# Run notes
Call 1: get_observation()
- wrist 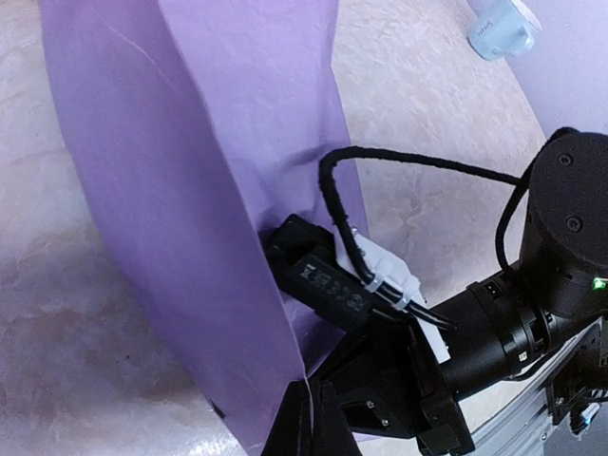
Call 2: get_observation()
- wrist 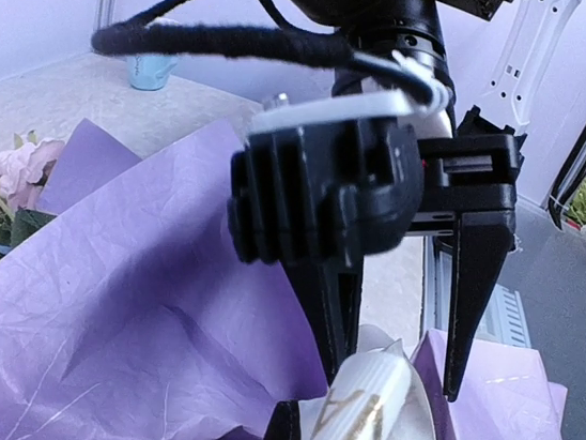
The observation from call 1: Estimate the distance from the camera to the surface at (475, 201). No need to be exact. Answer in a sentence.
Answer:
The camera sees the surface at (475, 201) at a depth of 32 centimeters.
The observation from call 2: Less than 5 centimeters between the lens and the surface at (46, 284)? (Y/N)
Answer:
N
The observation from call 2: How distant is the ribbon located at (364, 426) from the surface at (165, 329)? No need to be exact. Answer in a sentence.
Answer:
A string stretched from the surface at (165, 329) to the ribbon located at (364, 426) would measure 9 centimeters.
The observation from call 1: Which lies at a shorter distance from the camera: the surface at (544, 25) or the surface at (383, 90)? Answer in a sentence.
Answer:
The surface at (544, 25) and the surface at (383, 90) differ in depth, and the closer of them is the surface at (383, 90).
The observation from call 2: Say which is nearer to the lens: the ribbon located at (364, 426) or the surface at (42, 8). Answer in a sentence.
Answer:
In the comparison between the ribbon located at (364, 426) and the surface at (42, 8), the closer to the camera is the ribbon located at (364, 426).
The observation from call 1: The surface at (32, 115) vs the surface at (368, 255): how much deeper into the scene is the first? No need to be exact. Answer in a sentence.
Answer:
Behind the surface at (368, 255), at a greater camera distance, sits the surface at (32, 115), by 6 centimeters.
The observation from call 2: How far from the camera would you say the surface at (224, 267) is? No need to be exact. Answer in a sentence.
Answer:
The scene depth at the surface at (224, 267) is 17 centimeters.
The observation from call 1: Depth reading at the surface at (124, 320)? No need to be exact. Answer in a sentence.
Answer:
The z-distance from the camera to the surface at (124, 320) is 18 centimeters.
